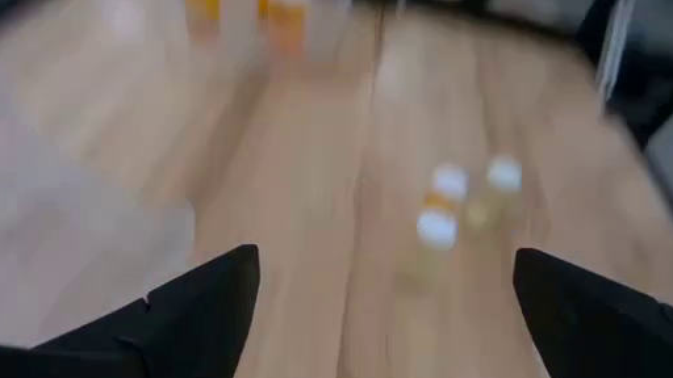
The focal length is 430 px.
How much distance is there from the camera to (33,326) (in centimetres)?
24.6

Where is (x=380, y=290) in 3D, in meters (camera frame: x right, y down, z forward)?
(0.032, 0.073, 0.302)

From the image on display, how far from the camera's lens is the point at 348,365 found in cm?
26.2

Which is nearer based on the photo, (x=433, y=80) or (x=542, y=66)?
(x=433, y=80)

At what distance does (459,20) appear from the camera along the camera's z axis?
2.162ft

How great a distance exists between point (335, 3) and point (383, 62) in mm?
91

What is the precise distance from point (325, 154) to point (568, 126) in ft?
1.039

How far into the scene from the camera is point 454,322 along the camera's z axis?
0.296 metres

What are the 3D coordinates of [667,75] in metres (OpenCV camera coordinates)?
(0.533, -0.183, 0.657)

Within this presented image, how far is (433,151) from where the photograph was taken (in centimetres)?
42.4

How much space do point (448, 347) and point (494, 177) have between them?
5.18 inches

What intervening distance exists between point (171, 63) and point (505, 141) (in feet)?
1.189

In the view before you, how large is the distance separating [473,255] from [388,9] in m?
0.441

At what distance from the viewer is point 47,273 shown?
0.880 ft

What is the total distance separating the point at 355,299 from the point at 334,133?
179 millimetres

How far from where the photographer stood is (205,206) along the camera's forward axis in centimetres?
32.5

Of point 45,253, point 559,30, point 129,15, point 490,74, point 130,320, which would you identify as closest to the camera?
point 130,320

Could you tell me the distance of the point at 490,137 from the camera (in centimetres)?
46.1

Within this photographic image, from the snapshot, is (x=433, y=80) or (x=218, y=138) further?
(x=433, y=80)

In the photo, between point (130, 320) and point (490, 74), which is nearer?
point (130, 320)

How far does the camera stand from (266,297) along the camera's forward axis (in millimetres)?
284

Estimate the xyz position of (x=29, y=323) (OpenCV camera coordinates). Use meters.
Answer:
(-0.175, 0.077, 0.247)

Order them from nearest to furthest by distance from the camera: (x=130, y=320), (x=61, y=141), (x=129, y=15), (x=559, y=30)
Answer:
(x=130, y=320) < (x=61, y=141) < (x=129, y=15) < (x=559, y=30)
